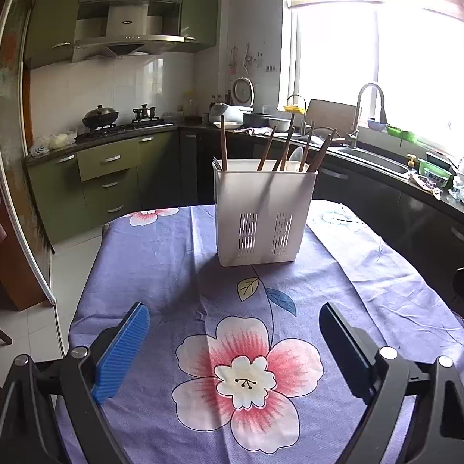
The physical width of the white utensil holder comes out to 5.4 inches.
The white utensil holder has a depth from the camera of 12.4 inches.
